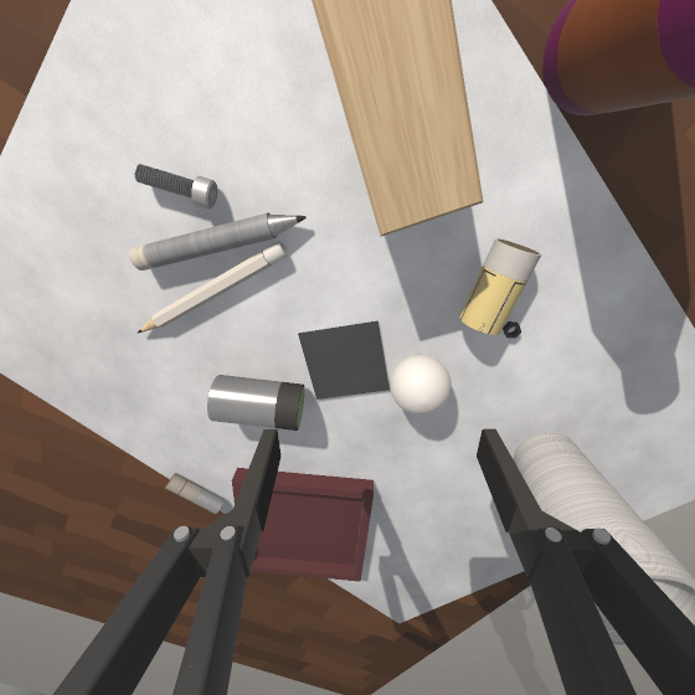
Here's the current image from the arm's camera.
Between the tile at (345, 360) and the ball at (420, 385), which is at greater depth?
the tile
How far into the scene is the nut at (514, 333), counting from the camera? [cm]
approx. 23.6 cm
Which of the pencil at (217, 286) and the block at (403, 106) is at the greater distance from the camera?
the pencil
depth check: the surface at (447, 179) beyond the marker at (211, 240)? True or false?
false
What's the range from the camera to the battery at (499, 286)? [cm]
approx. 19.9 cm
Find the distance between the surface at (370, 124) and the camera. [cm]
approx. 14.0 cm
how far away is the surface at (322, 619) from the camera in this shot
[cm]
approx. 42.8 cm
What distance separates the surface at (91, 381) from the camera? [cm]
approx. 27.7 cm
